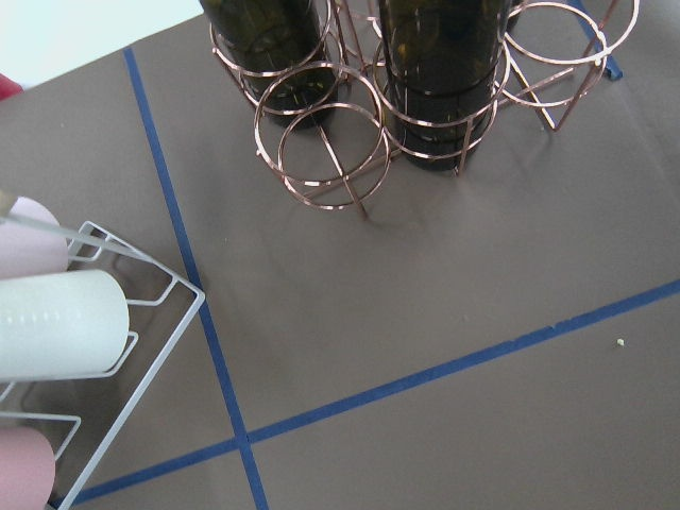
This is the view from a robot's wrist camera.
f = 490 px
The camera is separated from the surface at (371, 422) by 15.6 in.
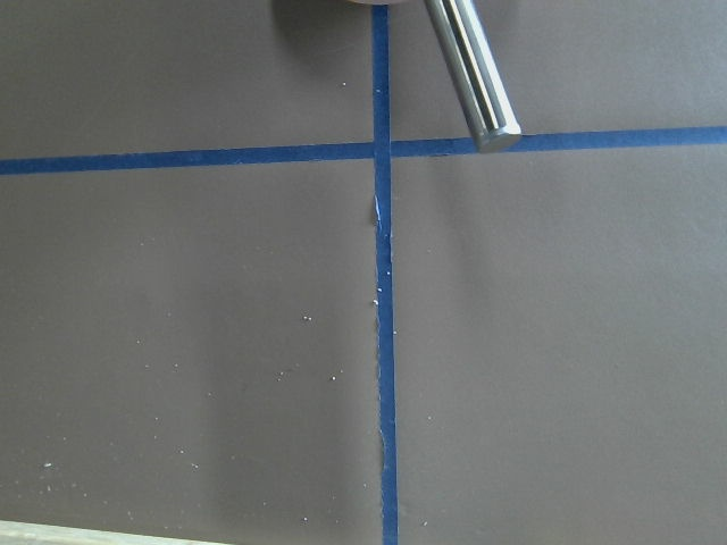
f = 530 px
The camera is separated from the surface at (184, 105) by 13.2 in.
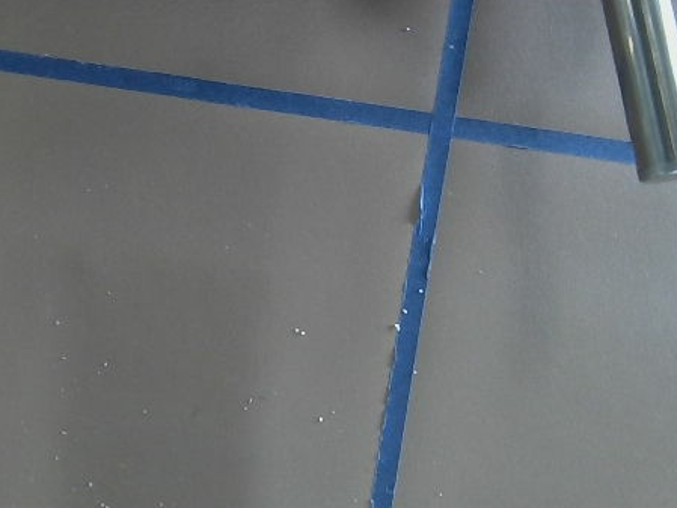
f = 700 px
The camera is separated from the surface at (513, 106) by 12.7 in.
